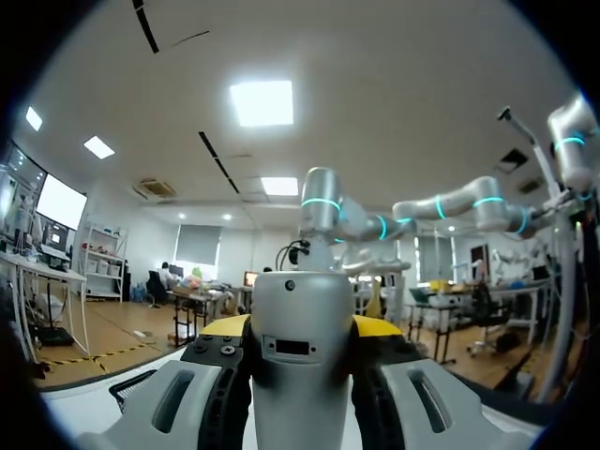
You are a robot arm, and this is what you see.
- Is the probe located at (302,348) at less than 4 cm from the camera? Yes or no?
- no
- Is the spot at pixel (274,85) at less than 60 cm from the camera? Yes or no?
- no
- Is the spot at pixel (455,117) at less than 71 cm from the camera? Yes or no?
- no
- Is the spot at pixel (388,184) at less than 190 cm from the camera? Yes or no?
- no
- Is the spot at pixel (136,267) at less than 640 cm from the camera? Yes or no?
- yes
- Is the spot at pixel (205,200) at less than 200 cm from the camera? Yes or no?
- no
